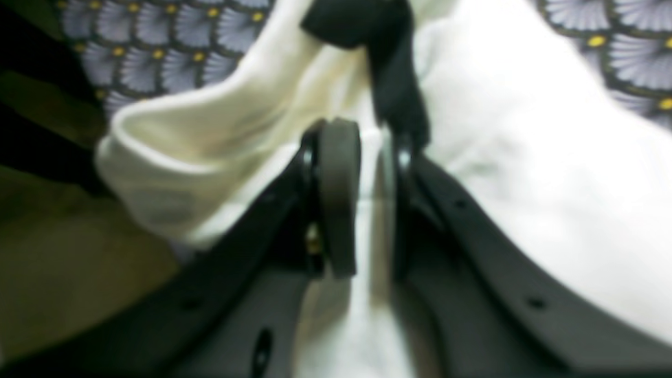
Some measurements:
[INFO] depth to point x=651, y=84: 13.8 centimetres
[INFO] point x=207, y=67 camera depth: 19.8 centimetres
[INFO] point x=568, y=351 depth: 4.7 centimetres
[INFO] camera depth of point x=105, y=77: 21.2 centimetres
[INFO] lens-to-point x=652, y=86 distance: 13.8 centimetres
[INFO] greater camera distance (point x=459, y=284, point x=130, y=255): Point x=130, y=255
[INFO] point x=207, y=67 / point x=459, y=284 distance: 17.6 centimetres
